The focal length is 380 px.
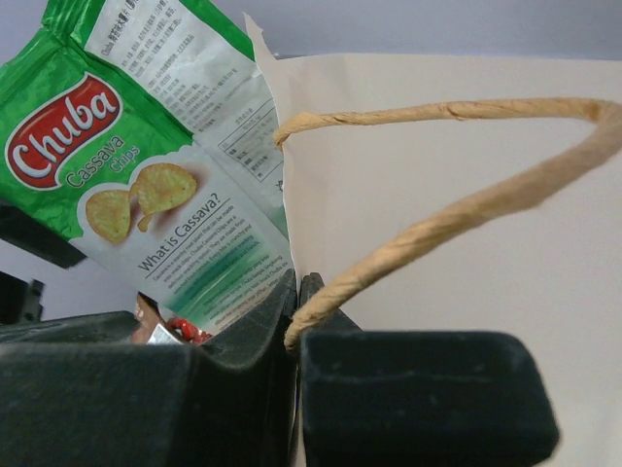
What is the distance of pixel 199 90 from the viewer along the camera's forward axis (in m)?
0.211

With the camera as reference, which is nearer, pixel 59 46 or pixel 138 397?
pixel 138 397

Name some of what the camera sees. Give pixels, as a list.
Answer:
- twisted handle (458, 209)

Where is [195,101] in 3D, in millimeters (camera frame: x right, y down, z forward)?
(-69, -73, 215)

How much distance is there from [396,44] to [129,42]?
1.395ft

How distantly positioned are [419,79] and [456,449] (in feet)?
1.759

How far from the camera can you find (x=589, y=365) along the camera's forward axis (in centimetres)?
32.4

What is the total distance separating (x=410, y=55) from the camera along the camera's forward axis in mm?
531

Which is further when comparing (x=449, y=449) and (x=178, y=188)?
(x=178, y=188)

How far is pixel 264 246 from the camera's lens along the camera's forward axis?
253mm

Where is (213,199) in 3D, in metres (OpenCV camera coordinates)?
(-0.067, -0.020, 0.242)

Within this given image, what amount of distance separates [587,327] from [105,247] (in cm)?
38.9

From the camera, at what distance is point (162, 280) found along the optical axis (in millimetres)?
255

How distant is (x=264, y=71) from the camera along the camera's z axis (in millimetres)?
208

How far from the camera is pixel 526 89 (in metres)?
0.418

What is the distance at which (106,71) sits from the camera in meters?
0.207

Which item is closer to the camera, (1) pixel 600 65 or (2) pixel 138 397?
(2) pixel 138 397

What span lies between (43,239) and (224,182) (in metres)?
0.125
